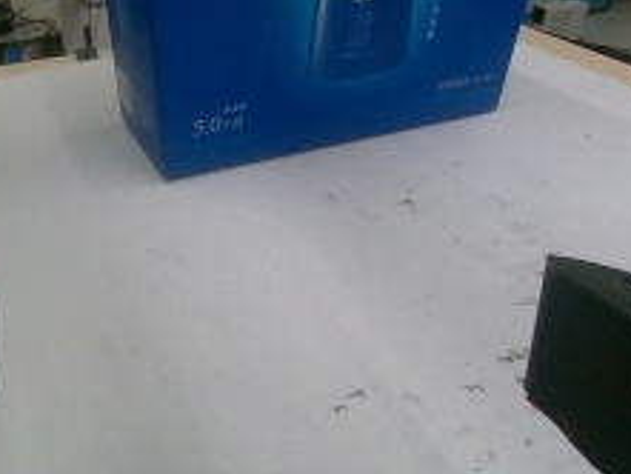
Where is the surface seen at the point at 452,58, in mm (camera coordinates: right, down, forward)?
(98, -132, 487)

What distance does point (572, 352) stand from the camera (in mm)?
104

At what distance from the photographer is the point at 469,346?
314 millimetres

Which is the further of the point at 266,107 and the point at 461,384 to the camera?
the point at 266,107

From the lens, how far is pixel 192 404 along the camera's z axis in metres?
0.28

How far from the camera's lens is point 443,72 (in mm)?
491

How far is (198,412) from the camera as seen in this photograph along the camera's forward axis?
10.72 inches

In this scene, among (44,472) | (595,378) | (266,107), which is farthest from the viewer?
(266,107)

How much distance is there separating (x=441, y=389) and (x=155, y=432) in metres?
0.13

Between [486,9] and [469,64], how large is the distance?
40 millimetres

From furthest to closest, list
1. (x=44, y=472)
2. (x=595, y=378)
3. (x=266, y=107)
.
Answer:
(x=266, y=107) > (x=44, y=472) > (x=595, y=378)

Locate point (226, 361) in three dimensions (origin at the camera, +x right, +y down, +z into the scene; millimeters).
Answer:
(-43, 61, 299)

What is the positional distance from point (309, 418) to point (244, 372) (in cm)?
4.0

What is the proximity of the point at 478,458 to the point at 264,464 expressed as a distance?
0.280 ft

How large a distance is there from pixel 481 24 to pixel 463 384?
0.959 ft

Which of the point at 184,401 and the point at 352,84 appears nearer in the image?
the point at 184,401

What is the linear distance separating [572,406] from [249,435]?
0.18 meters

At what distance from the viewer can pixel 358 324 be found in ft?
1.06

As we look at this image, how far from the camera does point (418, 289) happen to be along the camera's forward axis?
0.35 m

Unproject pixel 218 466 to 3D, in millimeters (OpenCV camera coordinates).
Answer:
(-40, 94, 250)

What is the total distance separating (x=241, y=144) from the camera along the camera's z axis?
0.45 meters

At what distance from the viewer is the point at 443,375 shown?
0.977ft
